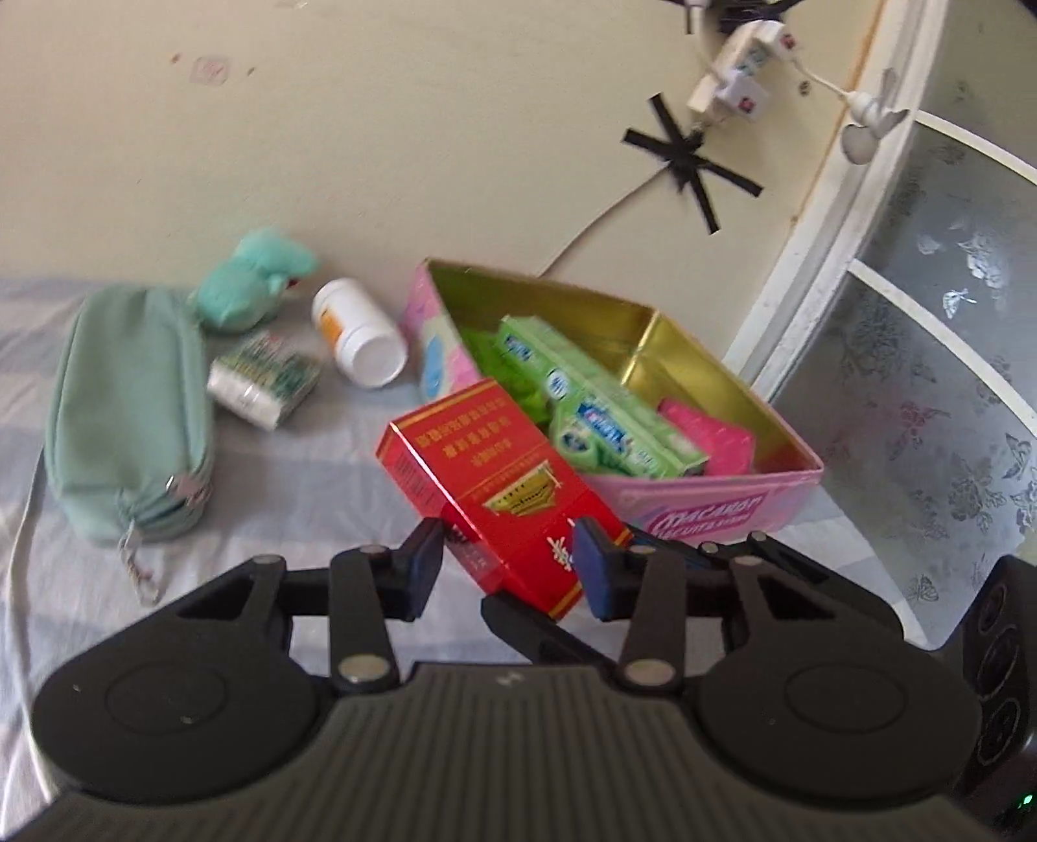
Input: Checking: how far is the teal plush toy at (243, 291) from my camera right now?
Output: Looks like 33.2cm.
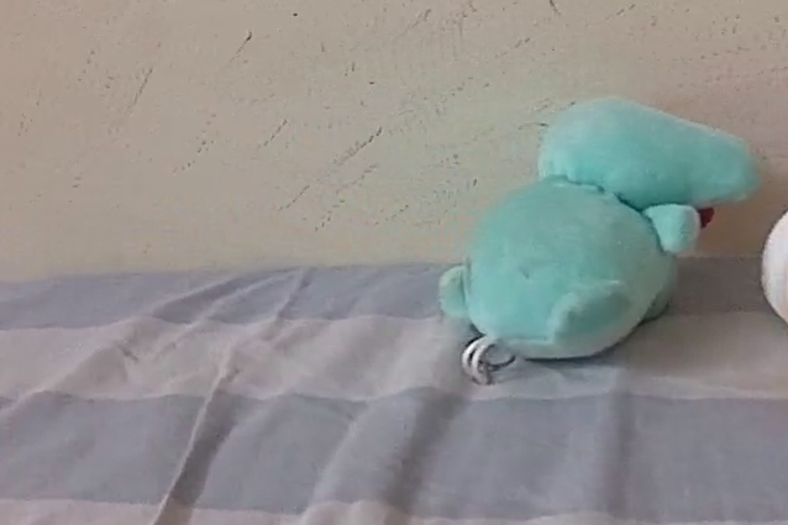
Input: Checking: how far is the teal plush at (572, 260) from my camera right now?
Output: Looks like 28.3cm.
